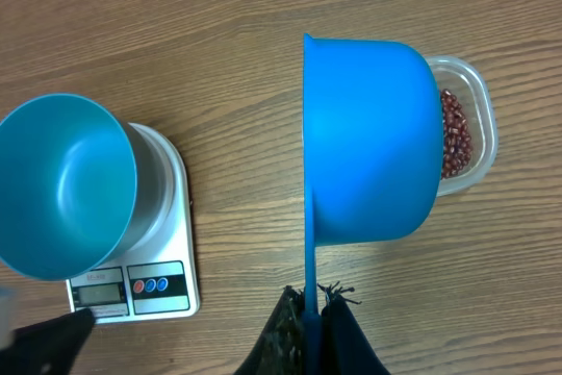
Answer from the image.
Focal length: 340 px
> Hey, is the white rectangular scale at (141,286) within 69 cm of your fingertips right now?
yes
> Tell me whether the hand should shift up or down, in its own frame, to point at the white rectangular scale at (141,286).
Shift down.
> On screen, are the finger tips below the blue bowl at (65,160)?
Yes.
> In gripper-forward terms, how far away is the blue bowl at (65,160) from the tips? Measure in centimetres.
26.8 cm forward.
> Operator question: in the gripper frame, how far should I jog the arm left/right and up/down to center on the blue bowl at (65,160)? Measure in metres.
Shift 0.281 m left and 0.055 m down.
